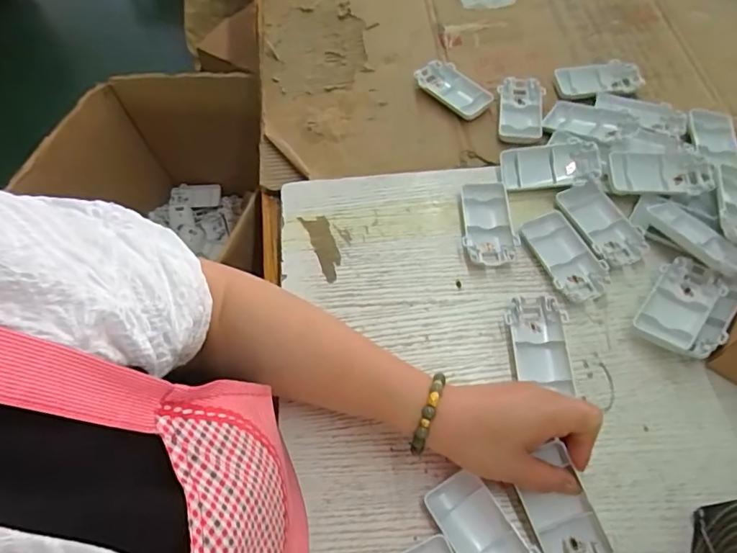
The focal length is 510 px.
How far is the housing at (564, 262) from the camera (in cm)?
47.6
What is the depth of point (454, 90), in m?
0.591
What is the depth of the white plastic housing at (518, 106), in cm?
57.4
